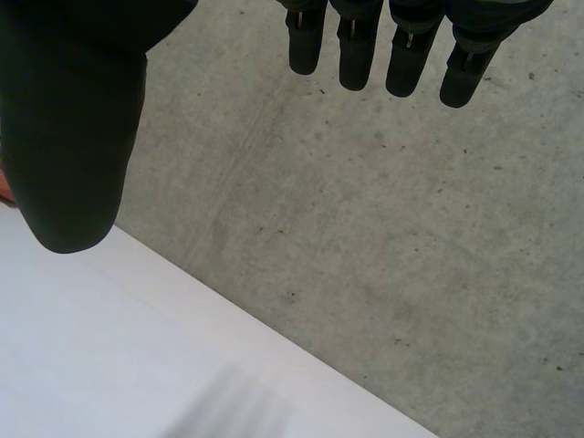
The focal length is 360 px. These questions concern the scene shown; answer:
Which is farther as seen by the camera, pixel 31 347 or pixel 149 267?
pixel 149 267

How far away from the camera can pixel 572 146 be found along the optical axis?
560 millimetres

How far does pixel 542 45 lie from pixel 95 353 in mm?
764

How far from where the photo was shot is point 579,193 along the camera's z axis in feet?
1.84

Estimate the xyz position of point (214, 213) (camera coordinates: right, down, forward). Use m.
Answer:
(-0.143, -0.006, 0.696)

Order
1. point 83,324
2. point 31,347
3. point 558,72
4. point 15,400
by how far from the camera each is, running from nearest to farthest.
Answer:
point 15,400 → point 31,347 → point 83,324 → point 558,72

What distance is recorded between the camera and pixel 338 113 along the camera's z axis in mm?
638

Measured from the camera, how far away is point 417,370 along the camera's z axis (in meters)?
0.62

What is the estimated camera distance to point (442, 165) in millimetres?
603

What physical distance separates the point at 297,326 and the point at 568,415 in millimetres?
460

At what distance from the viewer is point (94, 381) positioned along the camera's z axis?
0.35m

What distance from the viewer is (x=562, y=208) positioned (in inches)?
22.29

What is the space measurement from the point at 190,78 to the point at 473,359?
2.374 feet

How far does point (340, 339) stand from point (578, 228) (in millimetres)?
427

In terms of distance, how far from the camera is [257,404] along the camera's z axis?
1.468ft

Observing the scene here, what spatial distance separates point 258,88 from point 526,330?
0.62 metres

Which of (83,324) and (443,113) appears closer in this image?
(83,324)

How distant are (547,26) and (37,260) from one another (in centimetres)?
83.8

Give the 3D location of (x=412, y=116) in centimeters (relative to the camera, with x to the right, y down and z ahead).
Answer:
(21.1, -17.0, 61.1)

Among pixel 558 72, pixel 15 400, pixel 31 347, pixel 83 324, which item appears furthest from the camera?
pixel 558 72

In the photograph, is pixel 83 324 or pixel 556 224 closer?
pixel 83 324

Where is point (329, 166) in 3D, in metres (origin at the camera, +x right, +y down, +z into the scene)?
(0.073, -0.088, 0.645)

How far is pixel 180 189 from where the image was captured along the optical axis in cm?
71.0
